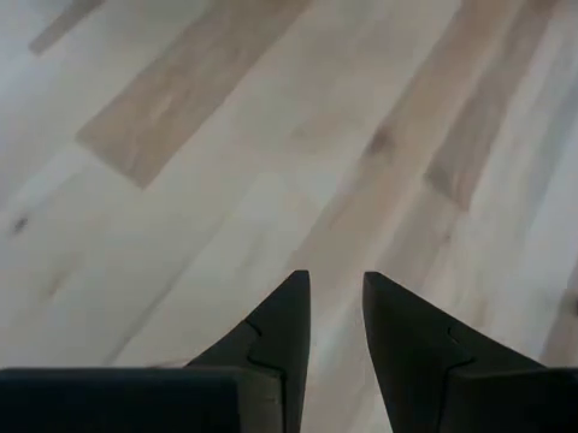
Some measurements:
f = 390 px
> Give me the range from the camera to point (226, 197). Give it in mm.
224 mm.
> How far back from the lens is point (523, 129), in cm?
29.3 cm.
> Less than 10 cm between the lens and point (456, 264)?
No.
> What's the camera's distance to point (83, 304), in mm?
194 mm.
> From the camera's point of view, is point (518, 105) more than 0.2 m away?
Yes.
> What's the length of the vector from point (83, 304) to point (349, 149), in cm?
17.5 cm.
